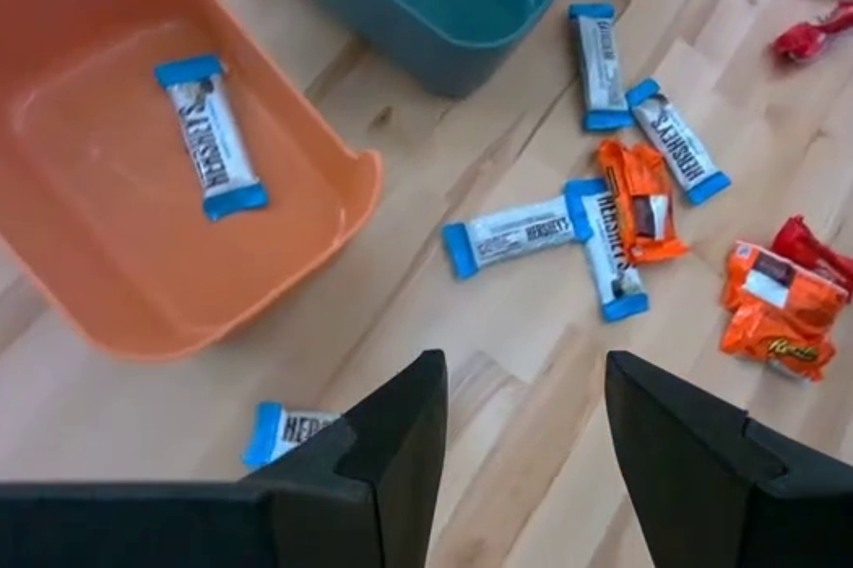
Q: Would turning the camera to the left make the blue-and-white candy at (290, 426) drift toward the edge of the frame?
A: no
Q: If the orange bin at (103, 195) were shoved to the right across the picture, would it head toward the middle or the edge?
A: the middle
